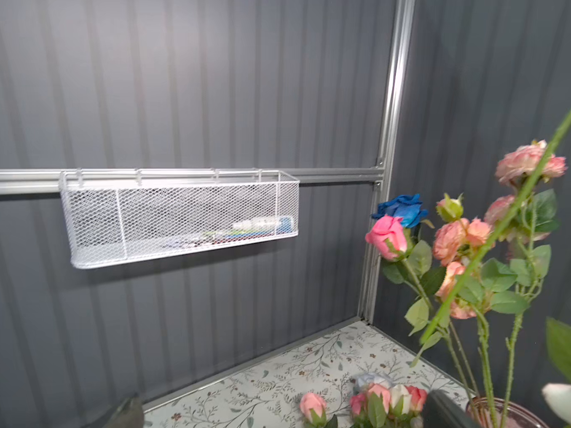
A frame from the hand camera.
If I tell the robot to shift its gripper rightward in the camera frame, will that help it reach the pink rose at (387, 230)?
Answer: yes
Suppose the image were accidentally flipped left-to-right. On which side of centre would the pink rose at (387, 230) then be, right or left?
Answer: left
